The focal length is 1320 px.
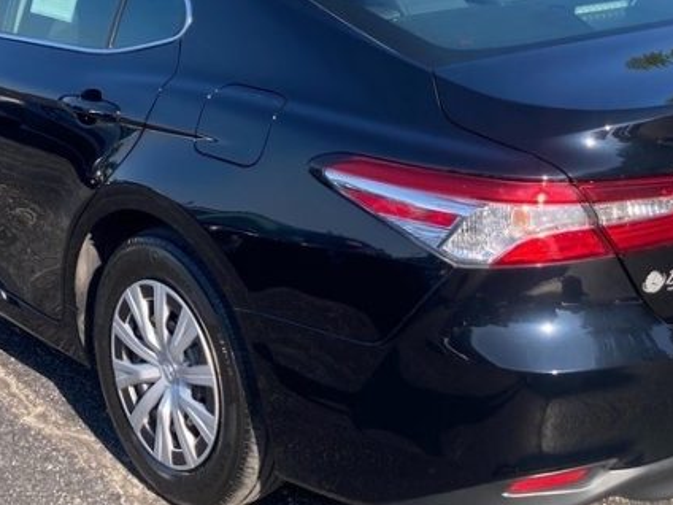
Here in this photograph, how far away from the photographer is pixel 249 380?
313 cm

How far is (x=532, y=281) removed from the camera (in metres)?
2.69

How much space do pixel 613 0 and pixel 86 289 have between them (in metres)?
1.65

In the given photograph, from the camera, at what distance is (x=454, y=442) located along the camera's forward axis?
9.13 feet

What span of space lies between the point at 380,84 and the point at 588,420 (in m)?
0.84

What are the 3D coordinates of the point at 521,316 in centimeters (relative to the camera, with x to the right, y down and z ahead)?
(37, 13, 270)

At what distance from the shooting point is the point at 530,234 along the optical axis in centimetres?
268

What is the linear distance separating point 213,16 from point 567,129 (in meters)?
1.04

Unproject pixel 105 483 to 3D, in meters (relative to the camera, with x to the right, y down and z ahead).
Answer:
(-0.63, 0.63, 3.65)

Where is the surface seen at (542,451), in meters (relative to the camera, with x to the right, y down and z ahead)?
(0.42, 0.40, 2.75)

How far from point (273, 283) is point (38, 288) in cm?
113

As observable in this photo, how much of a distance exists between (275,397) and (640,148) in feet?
3.27

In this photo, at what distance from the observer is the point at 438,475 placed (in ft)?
9.30

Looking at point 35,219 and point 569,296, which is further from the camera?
point 35,219

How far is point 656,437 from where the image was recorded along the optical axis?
284 centimetres

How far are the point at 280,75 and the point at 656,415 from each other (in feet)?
3.70

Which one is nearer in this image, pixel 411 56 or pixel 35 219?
pixel 411 56

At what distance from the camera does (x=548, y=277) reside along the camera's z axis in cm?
270

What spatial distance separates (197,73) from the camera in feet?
10.7

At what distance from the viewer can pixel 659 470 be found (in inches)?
114

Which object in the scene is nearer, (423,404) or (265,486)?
(423,404)
